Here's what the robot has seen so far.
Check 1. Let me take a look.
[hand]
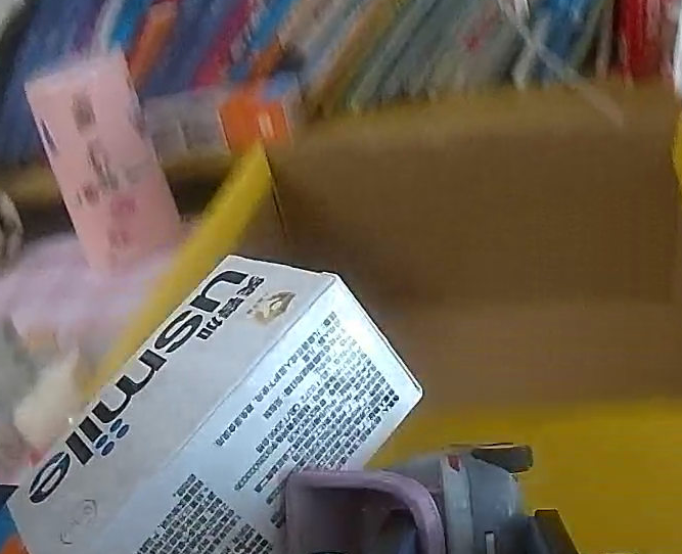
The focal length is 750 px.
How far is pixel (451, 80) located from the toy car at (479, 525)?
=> Roughly 55.5 centimetres.
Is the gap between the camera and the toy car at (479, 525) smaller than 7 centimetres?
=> Nope.
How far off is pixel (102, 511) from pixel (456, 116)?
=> Roughly 52.5 centimetres.
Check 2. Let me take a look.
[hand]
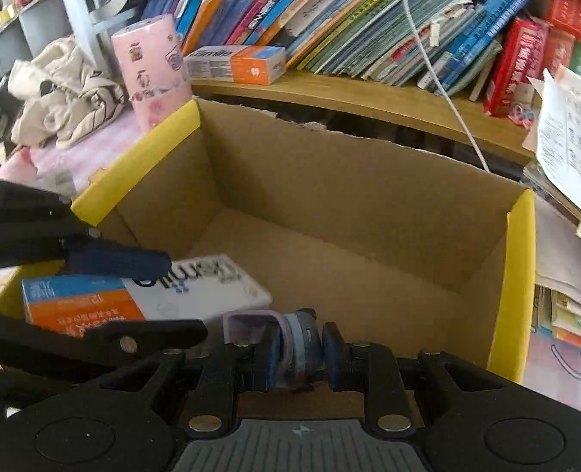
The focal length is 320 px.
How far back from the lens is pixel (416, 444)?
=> Roughly 4.7 centimetres.
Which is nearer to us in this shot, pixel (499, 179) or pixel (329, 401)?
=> Pixel (499, 179).
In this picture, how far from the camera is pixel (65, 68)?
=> Roughly 41.3 centimetres.
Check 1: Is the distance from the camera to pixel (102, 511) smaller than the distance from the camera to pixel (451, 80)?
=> Yep.
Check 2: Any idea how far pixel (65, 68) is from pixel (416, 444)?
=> Roughly 65.9 centimetres.
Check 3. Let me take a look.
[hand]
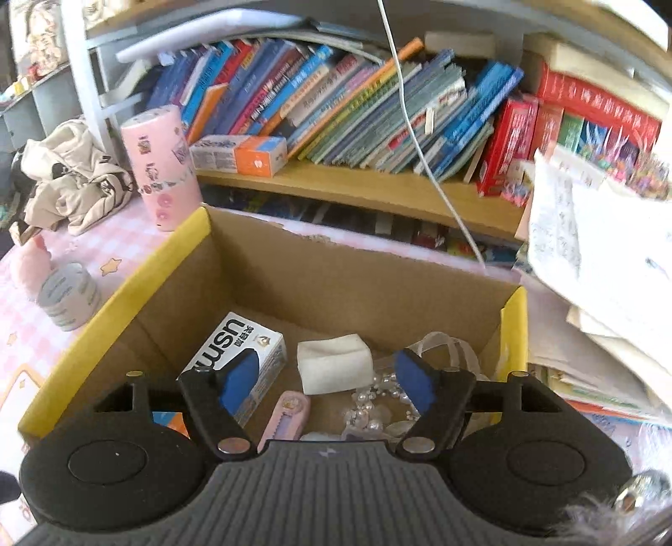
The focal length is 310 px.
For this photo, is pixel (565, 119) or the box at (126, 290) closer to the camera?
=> The box at (126, 290).
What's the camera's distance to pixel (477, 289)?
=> Roughly 17.9 centimetres.
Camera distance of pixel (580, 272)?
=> Roughly 15.9 centimetres.
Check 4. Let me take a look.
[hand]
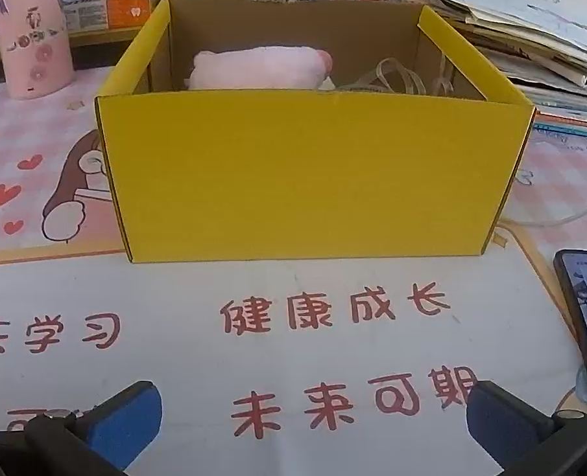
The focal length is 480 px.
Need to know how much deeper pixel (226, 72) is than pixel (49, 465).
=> Roughly 22.5 centimetres.
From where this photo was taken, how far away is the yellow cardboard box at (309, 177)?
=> Roughly 26.9 centimetres.
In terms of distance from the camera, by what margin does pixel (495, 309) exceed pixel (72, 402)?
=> Roughly 6.2 centimetres.
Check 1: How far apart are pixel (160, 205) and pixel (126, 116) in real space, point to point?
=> Roughly 8.2 centimetres.
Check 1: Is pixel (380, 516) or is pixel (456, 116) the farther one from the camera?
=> Pixel (456, 116).
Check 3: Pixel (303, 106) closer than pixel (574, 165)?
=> Nope.
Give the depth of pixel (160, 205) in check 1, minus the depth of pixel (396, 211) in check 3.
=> 23.4 centimetres.
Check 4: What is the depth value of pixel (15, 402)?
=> Roughly 22.3 centimetres.
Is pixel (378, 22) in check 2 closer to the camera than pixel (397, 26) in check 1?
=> Yep.
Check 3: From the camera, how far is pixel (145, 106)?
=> Roughly 46.3 centimetres.
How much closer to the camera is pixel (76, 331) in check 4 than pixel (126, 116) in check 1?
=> 29.8 centimetres.
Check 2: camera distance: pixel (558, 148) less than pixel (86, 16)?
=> Yep.
